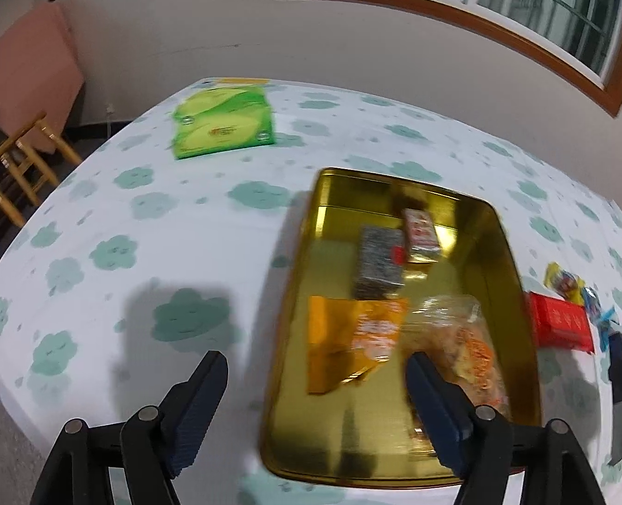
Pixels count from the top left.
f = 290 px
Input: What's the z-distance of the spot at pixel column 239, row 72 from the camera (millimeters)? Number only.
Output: 1139
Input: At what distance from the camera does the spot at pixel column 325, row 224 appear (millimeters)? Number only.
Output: 267
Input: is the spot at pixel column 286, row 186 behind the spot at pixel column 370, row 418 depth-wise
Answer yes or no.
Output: yes
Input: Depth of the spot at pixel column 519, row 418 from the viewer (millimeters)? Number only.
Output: 132
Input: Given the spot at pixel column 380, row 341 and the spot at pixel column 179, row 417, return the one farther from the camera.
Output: spot at pixel column 380, row 341
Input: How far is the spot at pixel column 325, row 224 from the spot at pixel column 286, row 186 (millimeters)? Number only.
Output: 71
